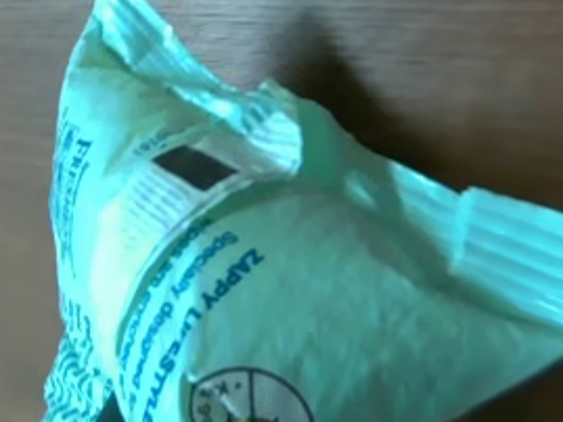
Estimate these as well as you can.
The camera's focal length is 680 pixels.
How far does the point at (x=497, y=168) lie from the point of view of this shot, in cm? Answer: 10.6 centimeters
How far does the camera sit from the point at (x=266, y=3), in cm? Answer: 12.3 centimeters
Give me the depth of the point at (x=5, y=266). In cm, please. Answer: 16.9 centimeters
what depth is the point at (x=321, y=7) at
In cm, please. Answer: 11.7 centimeters
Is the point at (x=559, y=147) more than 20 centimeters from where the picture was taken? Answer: nope
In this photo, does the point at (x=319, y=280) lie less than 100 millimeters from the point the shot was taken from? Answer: yep
